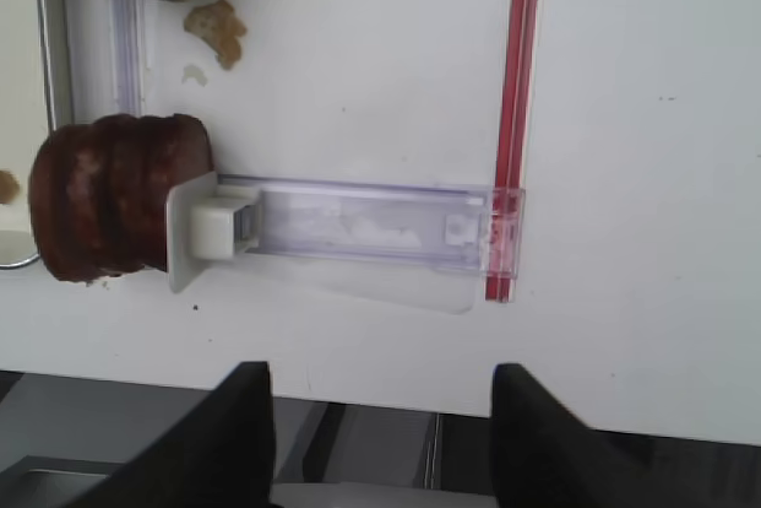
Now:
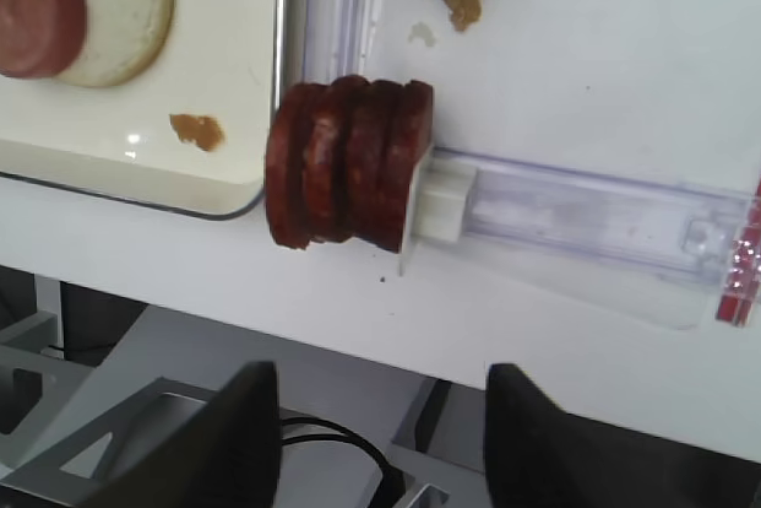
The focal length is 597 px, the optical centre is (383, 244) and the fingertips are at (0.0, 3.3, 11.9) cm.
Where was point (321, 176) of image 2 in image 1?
[85, 207]
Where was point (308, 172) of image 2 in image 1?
[73, 206]
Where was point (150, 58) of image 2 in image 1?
out of view
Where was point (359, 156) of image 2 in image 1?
[123, 186]
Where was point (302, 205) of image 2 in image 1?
[75, 239]
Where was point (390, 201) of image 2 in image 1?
[155, 224]
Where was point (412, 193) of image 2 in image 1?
[170, 213]
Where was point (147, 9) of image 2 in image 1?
out of view
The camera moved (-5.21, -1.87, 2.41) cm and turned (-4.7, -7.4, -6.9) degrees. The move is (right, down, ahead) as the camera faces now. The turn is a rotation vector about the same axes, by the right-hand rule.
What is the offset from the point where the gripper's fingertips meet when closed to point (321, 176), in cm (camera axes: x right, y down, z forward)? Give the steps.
In image 1: (85, 207)
Lens distortion: small
Without the rotation = (85, 207) rotated by (4.7, 7.4, 6.9) degrees = (182, 131)
Disparity in x = 182 - 321 = -139 px
Pixels from centre = 182 - 383 = -201 px
Depth = (focal length * move right - pixels from centre * move ahead) / disparity = (597 * (-5.21) - (-201) * 2.41) / (-139) = (-3110.37 - (-484.41)) / (-139) = -2625.96 / (-139) = 18.9 cm
Right of the camera = (x - centre x) * depth / focal length = (321 - 383) * 18.9 / 597 = -2.0 cm
Down from the camera = (y - centre y) * depth / focal length = (176 - 244) * 18.9 / 597 = -2.2 cm
Offset = (right, down, depth) - fingertips = (-2.0, -2.2, 18.9) - (0.0, 3.3, 11.9) = (-2.0, -5.5, 7.0) cm
Would the fingertips close on that exact spot? no
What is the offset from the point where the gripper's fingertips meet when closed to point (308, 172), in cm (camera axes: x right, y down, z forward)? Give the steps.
In image 1: (73, 206)
Lens distortion: small
Without the rotation = (73, 206) rotated by (4.7, 7.4, 6.9) degrees = (172, 129)
Disparity in x = 172 - 308 = -136 px
Pixels from centre = 172 - 383 = -211 px
Depth = (focal length * move right - pixels from centre * move ahead) / disparity = (597 * (-5.21) - (-211) * 2.41) / (-136) = (-3110.37 - (-508.51)) / (-136) = -2601.86 / (-136) = 19.1 cm
Right of the camera = (x - centre x) * depth / focal length = (308 - 383) * 19.1 / 597 = -2.4 cm
Down from the camera = (y - centre y) * depth / focal length = (172 - 244) * 19.1 / 597 = -2.3 cm
Offset = (right, down, depth) - fingertips = (-2.4, -2.3, 19.1) - (0.0, 3.3, 11.9) = (-2.4, -5.6, 7.2) cm
Would the fingertips close on that exact spot? no
